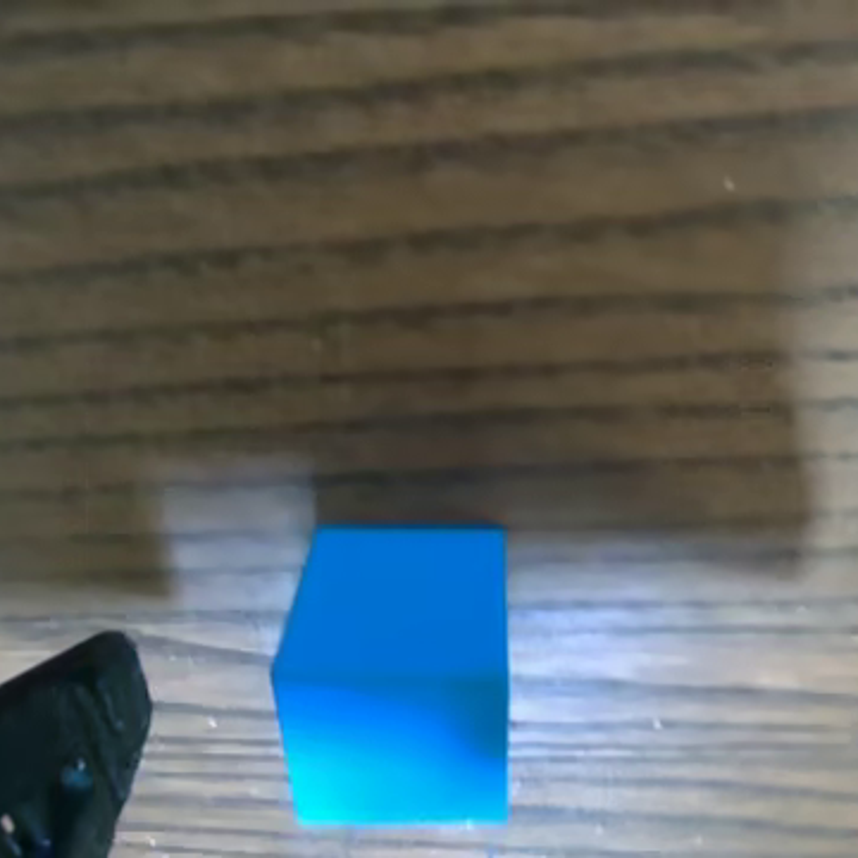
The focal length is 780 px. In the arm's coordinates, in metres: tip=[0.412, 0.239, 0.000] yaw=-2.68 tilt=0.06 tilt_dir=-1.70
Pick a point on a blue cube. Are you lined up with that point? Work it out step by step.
Blue cube: pixel (389, 675)
Going straight down, the gripper lands at: (506, 676)
Error right in the picture: about -0.013 m
Error up in the picture: about 0.008 m
Picture right, in the arm's axes = (cos(yaw), sin(yaw)) = (cos(-2.68), sin(-2.68)) = (-0.895, -0.445)
Picture up, in the arm's axes = (-sin(yaw), cos(yaw)) = (0.445, -0.895)
Move = error right * picture right + error up * picture up = -0.013 * (-0.895, -0.445) + 0.008 * (0.445, -0.895) = (0.015, -0.001) m
Goal = tip + move = (0.412, 0.239) + (0.015, -0.001) = (0.427, 0.238) m
Distance to move = sqrt(0.015^2 + (-0.001)^2) = 0.015 m
Lined up (within 0.02 m)? 0.015 < 0.02, so yes
